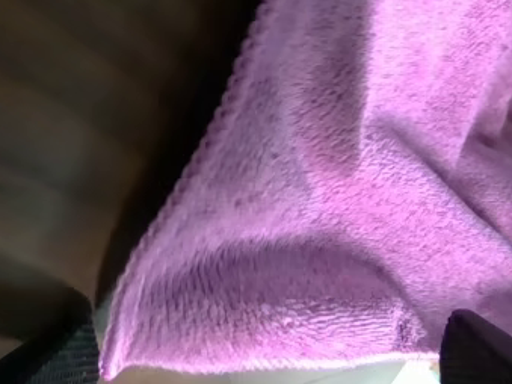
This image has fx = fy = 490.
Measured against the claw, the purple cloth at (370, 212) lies right.
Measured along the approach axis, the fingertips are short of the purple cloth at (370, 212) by 5.6 cm.
